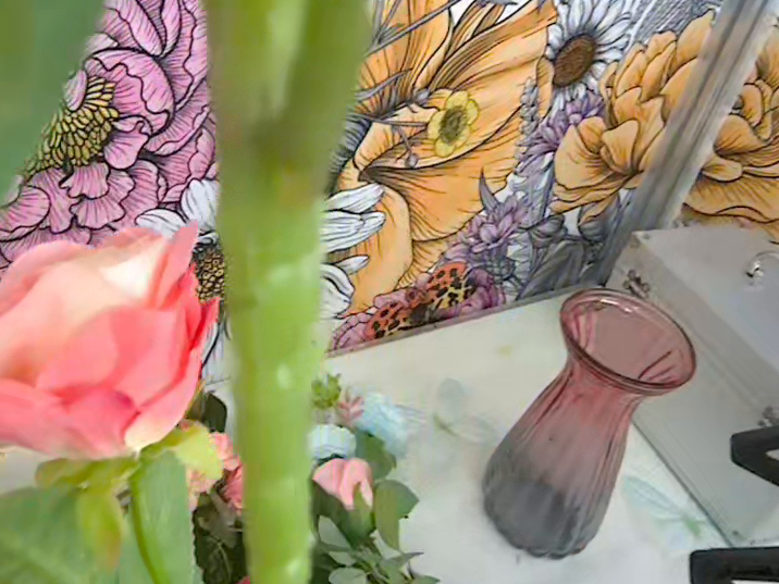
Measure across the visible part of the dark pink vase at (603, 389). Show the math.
Physical span ≈ 22.6 cm
Opposite edges: (527, 551), (645, 302)
Apparent span = sqrt((645 - 527)^2 + (551 - 302)^2) = 276 px
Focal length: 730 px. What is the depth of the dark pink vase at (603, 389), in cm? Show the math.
Depth = focal length * physical span / apparent span = 730 * 22.6 / 276 = 59.8 cm
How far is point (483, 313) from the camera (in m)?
0.93
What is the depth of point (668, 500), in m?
0.71
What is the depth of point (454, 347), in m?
0.85
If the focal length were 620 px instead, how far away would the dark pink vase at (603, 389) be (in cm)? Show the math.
Depth = focal length * physical span / apparent span = 620 * 22.6 / 276 = 50.8 cm
